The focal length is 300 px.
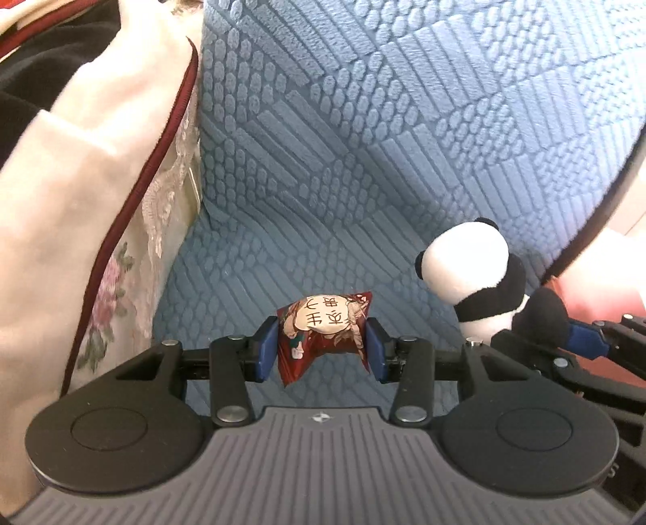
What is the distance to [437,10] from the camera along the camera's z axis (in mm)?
130

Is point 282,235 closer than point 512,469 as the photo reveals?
No

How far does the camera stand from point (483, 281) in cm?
11.7

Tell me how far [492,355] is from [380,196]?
0.593 ft

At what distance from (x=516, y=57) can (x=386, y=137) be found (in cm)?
11.6

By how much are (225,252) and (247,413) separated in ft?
0.65

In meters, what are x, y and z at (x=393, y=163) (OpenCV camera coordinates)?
(0.053, -0.069, 0.221)

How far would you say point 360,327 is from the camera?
12.9cm

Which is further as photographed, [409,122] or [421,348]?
[409,122]

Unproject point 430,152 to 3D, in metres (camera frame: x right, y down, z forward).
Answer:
(0.080, -0.076, 0.209)

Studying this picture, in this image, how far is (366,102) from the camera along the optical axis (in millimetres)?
188

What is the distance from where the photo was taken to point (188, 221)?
0.25 meters

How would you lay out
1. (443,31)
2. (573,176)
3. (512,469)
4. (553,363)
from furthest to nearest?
1. (573,176)
2. (443,31)
3. (553,363)
4. (512,469)

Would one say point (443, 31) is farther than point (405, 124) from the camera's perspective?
No

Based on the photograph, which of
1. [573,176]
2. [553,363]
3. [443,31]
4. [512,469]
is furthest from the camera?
[573,176]

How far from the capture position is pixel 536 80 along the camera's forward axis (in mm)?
145

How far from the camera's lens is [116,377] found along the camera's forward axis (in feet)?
0.22

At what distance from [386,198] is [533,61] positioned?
0.542ft

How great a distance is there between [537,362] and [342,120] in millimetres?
188

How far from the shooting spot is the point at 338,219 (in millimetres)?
261

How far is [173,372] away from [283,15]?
19.7 centimetres

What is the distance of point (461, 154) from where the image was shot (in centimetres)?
20.4

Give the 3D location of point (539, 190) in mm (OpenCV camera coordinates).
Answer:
(181, -53, 204)
